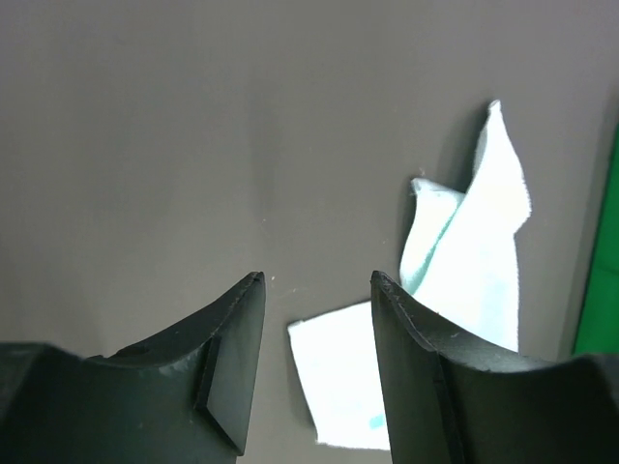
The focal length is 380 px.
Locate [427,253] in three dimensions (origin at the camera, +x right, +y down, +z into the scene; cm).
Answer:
(9.9, 1.9, 33.2)

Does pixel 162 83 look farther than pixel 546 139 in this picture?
No

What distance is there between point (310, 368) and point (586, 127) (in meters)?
0.384

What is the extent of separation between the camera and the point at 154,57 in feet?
0.729

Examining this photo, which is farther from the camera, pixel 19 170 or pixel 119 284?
pixel 119 284

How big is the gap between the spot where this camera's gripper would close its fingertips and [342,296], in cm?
17.1

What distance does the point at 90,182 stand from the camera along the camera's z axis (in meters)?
0.222

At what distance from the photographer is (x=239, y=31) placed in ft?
0.784

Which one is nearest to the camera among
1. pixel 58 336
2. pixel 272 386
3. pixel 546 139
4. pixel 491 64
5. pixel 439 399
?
pixel 439 399

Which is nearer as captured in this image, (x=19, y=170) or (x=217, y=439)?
(x=217, y=439)

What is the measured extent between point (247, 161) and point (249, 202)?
1.11 inches

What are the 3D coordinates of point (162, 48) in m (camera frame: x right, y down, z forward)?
(-0.090, -0.110, 0.223)

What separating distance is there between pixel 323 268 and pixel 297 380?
0.098 m

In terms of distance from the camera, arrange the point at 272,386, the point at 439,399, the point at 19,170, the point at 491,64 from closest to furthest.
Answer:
the point at 439,399
the point at 19,170
the point at 272,386
the point at 491,64

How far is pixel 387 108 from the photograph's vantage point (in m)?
0.296

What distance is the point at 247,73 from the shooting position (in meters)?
0.246

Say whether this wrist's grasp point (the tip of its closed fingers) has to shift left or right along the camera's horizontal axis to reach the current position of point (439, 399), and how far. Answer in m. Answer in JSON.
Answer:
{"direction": "right", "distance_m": 0.020}

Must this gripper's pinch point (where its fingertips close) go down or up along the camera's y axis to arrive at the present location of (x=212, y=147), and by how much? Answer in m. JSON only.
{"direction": "up", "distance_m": 0.075}

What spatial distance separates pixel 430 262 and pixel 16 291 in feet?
0.968

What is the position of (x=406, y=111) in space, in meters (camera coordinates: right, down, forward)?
(0.074, -0.098, 0.303)

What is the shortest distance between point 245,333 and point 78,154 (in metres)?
0.175

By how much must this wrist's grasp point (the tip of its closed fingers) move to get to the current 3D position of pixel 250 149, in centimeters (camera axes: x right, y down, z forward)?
(-4.4, -7.6, 10.9)

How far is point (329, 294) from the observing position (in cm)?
30.9

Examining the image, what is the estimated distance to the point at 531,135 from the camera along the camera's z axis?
370 millimetres

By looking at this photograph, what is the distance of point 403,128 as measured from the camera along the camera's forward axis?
305 mm

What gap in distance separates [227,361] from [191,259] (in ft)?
0.583

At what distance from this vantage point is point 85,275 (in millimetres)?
231
